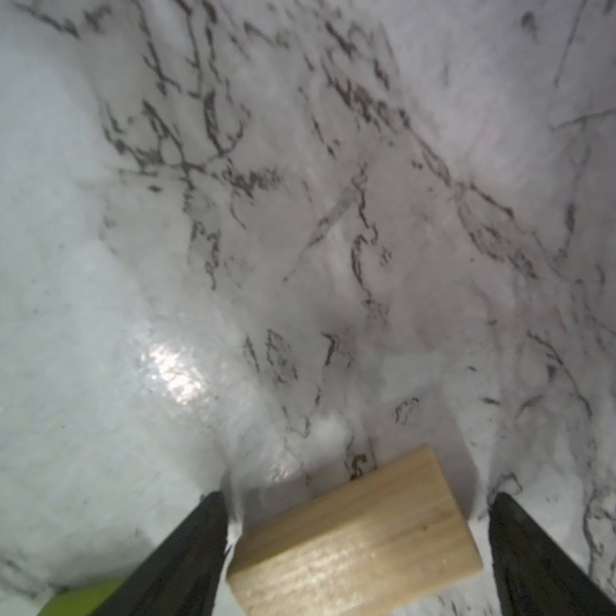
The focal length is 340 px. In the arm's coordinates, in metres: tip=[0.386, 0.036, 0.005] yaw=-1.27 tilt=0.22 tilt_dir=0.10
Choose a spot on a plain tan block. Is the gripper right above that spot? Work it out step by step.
Plain tan block: at (378, 544)
Going straight down, the gripper lands at: (354, 515)
Gap right in the image ≈ 0.006 m
Gap up in the image ≈ 0.001 m
Image right, in the arm's axes = (cos(yaw), sin(yaw)) = (cos(-1.27), sin(-1.27)) = (0.296, -0.955)
Image up, in the arm's axes = (-sin(yaw), cos(yaw)) = (0.955, 0.296)
Move = gap right × image right + gap up × image up = 0.006 × (0.296, -0.955) + 0.001 × (0.955, 0.296) = (0.003, -0.005) m
Target = tip + move = (0.386, 0.036) + (0.003, -0.005) = (0.389, 0.031) m
Distance to move = √(0.003² + (-0.005)²) = 0.006 m
Lined up (within 0.02 m)? 0.006 < 0.02, so yes
